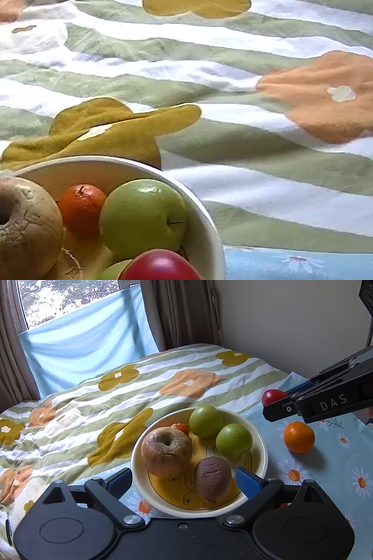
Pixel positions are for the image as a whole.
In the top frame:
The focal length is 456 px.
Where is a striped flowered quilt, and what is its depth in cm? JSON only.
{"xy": [216, 69], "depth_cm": 79.9}
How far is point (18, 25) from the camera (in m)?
1.022
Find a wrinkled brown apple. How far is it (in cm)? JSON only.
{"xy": [6, 233], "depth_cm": 25.5}
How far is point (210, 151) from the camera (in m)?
0.628
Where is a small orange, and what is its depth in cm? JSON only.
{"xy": [84, 209], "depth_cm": 30.6}
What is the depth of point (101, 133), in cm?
66.7
